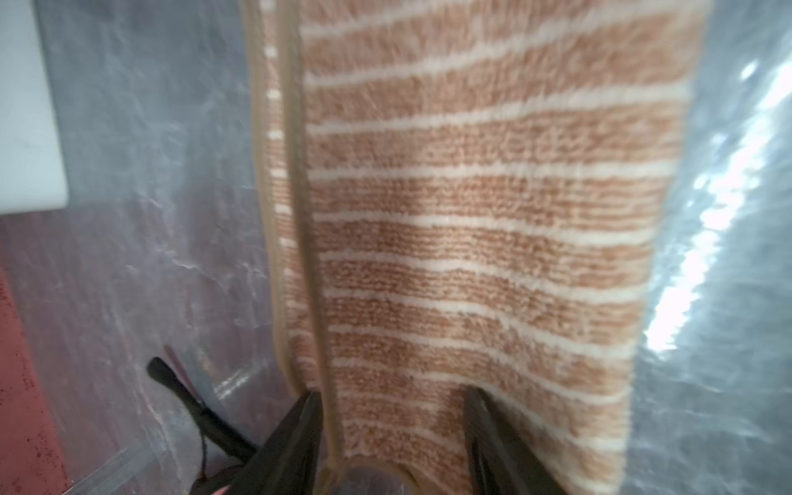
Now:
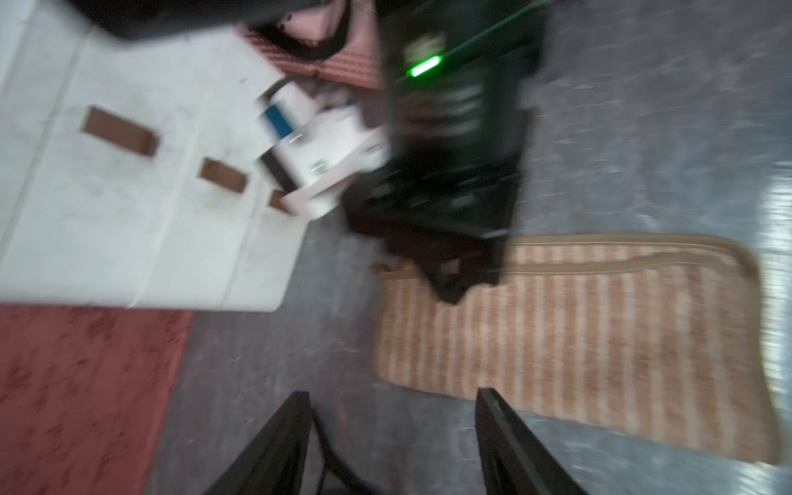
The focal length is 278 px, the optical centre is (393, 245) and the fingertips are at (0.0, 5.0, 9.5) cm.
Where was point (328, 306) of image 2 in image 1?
[132, 187]
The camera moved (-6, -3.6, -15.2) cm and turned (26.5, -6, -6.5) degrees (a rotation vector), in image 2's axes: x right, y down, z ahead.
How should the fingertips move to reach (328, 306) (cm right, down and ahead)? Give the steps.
In image 1: (132, 187)
Lens distortion: small
Without the rotation = (132, 187) rotated by (-26.5, 6, 6.5) degrees = (184, 292)
Disparity in x = 184 − 328 = -144 px
Pixels from centre = 184 − 393 = -209 px
Depth = (focal length × move right − pixels from centre × move ahead) / disparity = (278 × (-6) − (-209) × (-15.2)) / (-144) = (-1668 − 3176.8) / (-144) = -4844.8 / (-144) = 33.6 cm
Right of the camera ≈ -7.8 cm
Down from the camera ≈ 6.9 cm
From the fingertips = (right, down, depth) − fingertips = (-7.8, 6.9, 33.6) − (0.0, 5.0, 9.5) = (-7.8, 1.9, 24.1) cm
Between the fingers? no
